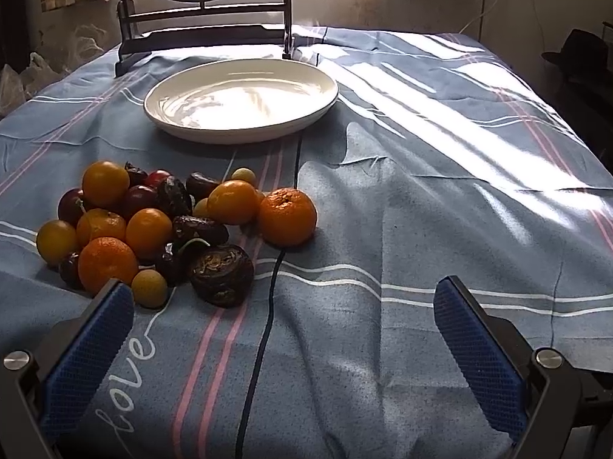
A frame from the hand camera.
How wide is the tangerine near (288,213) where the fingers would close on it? 1.7 inches
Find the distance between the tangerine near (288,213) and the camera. 10.7 inches
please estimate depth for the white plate 20.4 inches
